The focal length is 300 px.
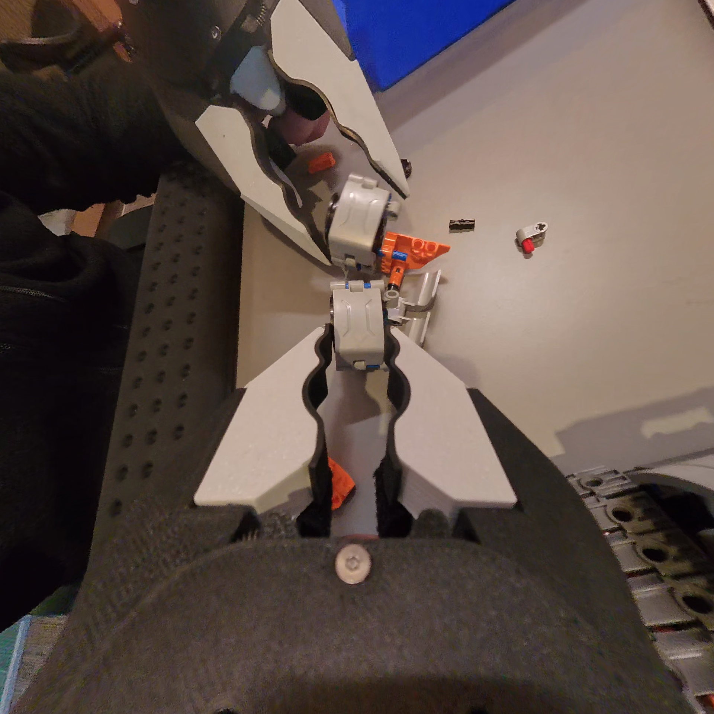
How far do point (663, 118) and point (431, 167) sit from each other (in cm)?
13.2

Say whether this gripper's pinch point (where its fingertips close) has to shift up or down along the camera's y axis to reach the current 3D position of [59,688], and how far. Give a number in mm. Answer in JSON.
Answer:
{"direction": "down", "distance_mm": 59}

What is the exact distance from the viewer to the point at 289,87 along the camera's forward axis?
0.172 meters

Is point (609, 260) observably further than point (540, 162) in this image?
No

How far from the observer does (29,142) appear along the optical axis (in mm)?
267

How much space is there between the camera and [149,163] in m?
0.310

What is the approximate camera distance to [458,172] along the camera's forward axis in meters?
0.213

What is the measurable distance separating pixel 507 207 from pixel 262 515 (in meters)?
0.216

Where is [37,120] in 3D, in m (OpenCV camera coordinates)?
(-0.283, -0.210, 0.265)

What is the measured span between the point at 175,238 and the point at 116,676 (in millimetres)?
301

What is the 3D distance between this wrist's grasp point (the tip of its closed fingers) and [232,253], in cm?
16.6

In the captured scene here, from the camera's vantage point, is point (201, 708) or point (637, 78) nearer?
point (201, 708)

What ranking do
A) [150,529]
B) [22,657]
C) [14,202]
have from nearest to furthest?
[150,529], [14,202], [22,657]

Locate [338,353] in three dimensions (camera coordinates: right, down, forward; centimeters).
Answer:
(-0.9, -0.2, 14.5)

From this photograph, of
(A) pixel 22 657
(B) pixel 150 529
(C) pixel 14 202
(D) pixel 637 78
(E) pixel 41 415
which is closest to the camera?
(B) pixel 150 529

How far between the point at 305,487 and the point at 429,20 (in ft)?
1.116

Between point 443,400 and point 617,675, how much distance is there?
5.8 centimetres

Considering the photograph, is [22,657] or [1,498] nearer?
[1,498]

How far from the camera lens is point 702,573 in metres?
0.078

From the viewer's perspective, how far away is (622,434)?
137 millimetres

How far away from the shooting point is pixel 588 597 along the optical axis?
0.049 meters

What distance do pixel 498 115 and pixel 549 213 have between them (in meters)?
0.095

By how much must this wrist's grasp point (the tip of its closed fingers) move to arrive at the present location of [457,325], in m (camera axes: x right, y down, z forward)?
(0.059, -0.004, 0.027)

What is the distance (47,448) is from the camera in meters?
0.216

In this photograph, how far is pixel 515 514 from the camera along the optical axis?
6.1 centimetres

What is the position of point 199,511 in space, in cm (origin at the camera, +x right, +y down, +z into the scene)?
(-3.2, 3.1, 6.1)

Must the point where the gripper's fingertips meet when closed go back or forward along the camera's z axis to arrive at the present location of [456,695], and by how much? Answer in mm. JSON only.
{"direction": "back", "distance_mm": 115}
